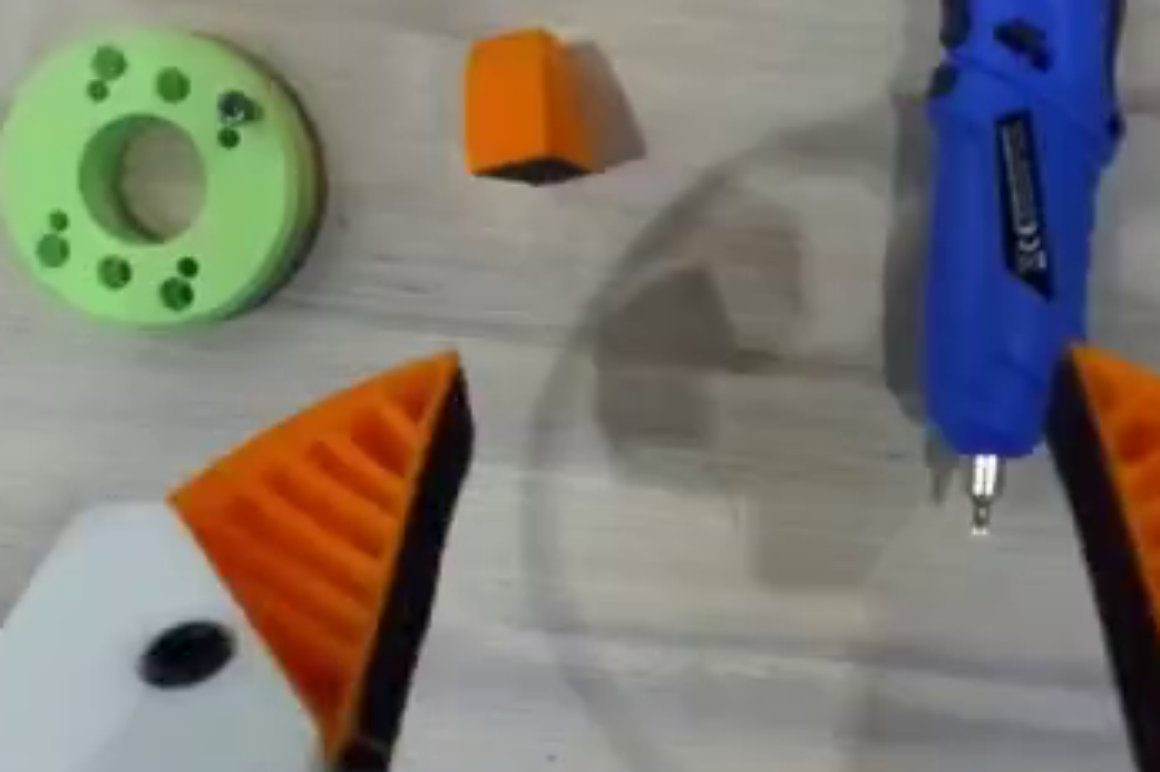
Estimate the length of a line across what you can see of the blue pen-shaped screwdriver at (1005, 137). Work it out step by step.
Real size ≈ 5.0 cm
Endpoints: (932, 133), (1115, 144)
Size in the image = √((1115 - 932)² + (144 - 133)²) = 183 px
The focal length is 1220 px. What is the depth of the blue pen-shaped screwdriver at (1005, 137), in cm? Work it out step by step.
Depth = focal length × real size / size in the image = 1220 × 5.0 / 183 = 33.3 cm
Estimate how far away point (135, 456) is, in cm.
38.3
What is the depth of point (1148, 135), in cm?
36.9
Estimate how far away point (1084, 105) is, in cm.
33.1
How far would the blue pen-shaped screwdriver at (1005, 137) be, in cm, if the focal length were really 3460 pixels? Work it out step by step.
Depth = focal length × real size / size in the image = 3460 × 5.0 / 183 = 94.5 cm
